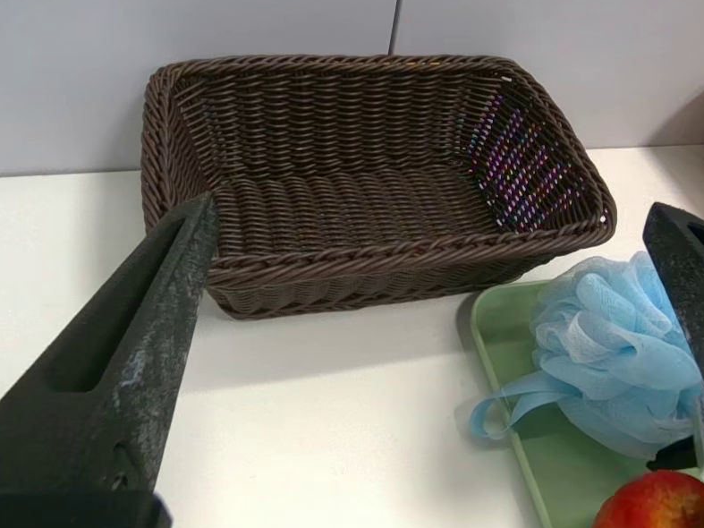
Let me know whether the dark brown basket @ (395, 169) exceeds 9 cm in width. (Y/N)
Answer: Y
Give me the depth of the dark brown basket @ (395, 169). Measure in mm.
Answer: 508 mm
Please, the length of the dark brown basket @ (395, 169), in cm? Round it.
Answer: 29 cm
